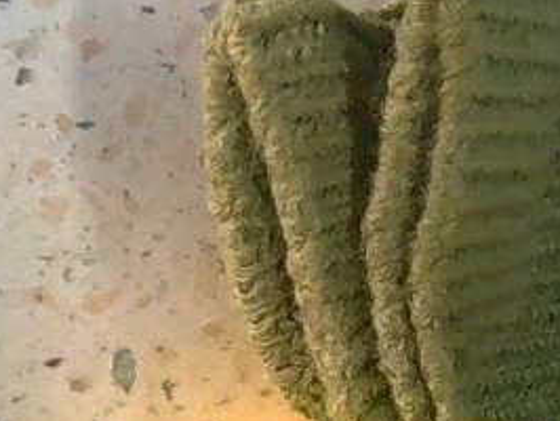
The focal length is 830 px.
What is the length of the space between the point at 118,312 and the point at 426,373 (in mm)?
35

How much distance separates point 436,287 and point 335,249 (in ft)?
0.03

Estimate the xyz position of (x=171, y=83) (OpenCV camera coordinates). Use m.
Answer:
(-0.012, -0.014, 0.094)

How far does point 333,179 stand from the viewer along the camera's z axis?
0.256ft

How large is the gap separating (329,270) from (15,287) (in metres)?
0.03

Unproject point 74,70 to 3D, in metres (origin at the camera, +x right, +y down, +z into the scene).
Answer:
(-0.021, -0.015, 0.091)

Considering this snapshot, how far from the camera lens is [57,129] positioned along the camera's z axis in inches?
3.55

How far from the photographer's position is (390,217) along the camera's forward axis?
7.7 cm

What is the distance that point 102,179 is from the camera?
9.2cm

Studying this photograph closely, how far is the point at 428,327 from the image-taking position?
0.08 m

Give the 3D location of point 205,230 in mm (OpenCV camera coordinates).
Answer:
(-8, 2, 95)

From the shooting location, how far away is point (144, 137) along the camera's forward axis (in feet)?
0.30

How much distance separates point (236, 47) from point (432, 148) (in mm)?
21

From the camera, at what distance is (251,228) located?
8.0cm

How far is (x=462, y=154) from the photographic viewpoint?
7.8 centimetres

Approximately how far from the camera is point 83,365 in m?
0.09

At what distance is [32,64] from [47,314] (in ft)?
0.09
